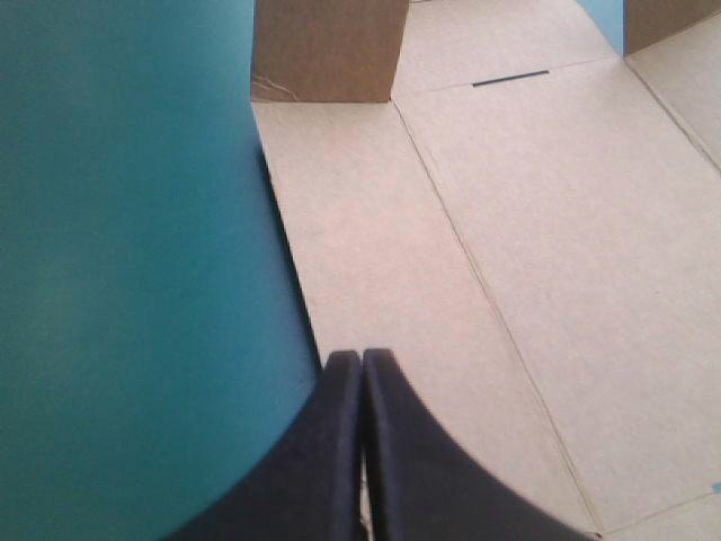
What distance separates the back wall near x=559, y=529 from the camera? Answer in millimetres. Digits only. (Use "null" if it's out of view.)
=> null
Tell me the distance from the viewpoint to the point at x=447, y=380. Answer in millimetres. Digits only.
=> 244
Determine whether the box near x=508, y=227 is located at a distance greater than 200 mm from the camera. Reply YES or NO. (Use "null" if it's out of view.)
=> YES
